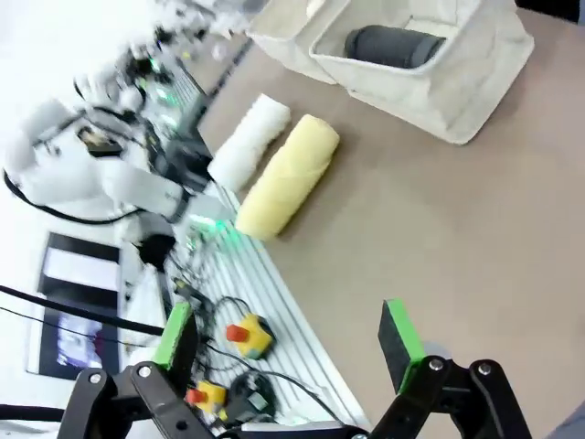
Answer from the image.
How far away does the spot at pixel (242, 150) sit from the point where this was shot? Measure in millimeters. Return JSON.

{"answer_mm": 660}

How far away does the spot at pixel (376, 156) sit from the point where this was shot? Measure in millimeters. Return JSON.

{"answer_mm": 480}

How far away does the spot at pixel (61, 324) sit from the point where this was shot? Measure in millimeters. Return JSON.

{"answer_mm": 876}

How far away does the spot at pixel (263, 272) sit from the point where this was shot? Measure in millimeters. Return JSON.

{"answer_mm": 816}

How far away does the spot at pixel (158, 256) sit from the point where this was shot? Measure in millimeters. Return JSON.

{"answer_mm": 1751}

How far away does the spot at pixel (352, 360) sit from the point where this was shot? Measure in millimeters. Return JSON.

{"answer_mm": 395}

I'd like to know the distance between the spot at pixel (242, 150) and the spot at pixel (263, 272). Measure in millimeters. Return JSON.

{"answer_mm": 312}

